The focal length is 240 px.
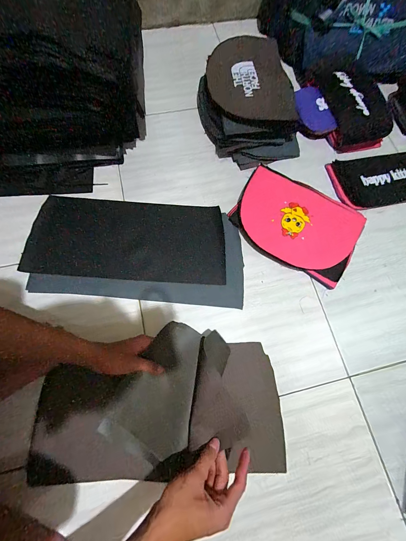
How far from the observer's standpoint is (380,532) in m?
0.431

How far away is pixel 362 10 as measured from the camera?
2.321ft

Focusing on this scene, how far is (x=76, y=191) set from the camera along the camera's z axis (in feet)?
2.184

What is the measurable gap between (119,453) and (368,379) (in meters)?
0.516

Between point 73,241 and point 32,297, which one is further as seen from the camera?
point 73,241

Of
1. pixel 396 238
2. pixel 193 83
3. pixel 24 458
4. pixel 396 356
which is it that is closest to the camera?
pixel 24 458

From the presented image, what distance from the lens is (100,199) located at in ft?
2.088

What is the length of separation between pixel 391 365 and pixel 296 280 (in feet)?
0.866

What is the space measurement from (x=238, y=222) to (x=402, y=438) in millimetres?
556

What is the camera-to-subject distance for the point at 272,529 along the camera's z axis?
0.430m

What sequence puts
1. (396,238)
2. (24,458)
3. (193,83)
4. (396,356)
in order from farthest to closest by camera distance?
(193,83) > (396,238) > (396,356) > (24,458)

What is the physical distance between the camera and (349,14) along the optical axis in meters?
0.716

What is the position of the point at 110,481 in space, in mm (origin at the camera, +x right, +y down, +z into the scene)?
(-166, 378, 439)

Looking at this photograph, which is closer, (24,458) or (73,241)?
(24,458)

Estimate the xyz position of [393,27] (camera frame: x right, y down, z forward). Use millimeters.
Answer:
(570, -727, 731)

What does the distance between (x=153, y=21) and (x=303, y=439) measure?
1.309 m

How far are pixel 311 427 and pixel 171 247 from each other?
1.579 feet

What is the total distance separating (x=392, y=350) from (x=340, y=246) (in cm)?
25.1

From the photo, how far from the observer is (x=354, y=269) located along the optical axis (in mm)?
591

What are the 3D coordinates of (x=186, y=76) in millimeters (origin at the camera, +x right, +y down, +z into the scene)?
(-61, -709, 893)

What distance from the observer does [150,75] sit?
86.0 centimetres

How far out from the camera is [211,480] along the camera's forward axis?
37.0 cm

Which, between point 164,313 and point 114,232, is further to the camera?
point 114,232
